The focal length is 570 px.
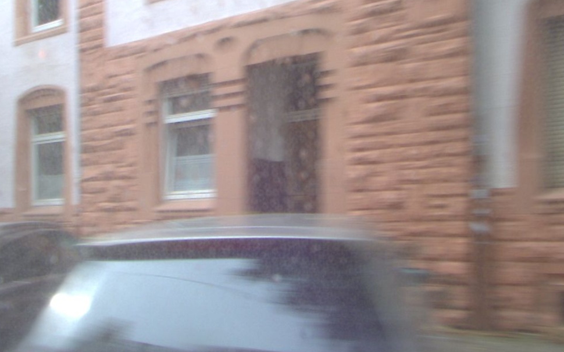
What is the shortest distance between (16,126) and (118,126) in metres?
3.17

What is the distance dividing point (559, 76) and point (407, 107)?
5.74ft

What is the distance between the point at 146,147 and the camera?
9614 millimetres

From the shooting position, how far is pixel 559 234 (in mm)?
6655

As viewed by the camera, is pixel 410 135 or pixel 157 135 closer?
pixel 410 135

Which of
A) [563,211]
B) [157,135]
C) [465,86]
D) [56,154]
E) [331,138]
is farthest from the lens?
[56,154]

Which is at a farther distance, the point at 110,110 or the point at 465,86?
the point at 110,110

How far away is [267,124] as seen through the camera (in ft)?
30.8

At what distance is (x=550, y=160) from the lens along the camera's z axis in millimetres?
6953

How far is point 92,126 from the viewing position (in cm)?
1029

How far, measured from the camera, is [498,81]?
713 centimetres

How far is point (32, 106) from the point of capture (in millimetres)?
11530

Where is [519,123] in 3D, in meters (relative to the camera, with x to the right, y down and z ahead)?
(2.80, -0.59, 6.96)

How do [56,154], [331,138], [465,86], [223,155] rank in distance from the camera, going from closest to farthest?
[465,86] → [331,138] → [223,155] → [56,154]

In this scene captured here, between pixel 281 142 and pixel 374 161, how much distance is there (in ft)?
8.01

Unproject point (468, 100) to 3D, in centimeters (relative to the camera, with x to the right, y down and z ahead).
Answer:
(224, -86, 707)

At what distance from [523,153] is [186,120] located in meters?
5.19

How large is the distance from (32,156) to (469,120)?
28.8ft

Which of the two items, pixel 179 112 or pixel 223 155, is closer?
pixel 223 155

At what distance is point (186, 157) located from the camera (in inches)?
381

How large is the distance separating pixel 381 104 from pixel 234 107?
235 cm

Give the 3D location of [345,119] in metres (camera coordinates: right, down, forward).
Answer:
(0.85, -0.72, 7.80)

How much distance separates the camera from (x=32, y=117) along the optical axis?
1176cm
